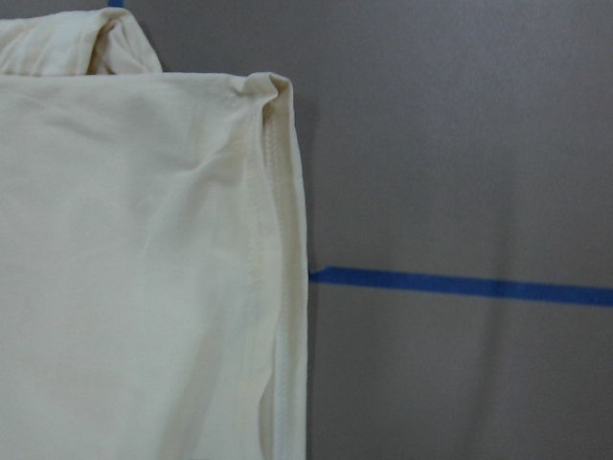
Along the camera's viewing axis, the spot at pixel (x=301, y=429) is 243 millimeters out.
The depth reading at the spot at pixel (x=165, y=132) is 262 millimeters.
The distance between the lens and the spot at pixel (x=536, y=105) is 239 millimeters.
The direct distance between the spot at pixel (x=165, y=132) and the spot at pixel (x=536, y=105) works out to 209 millimeters.
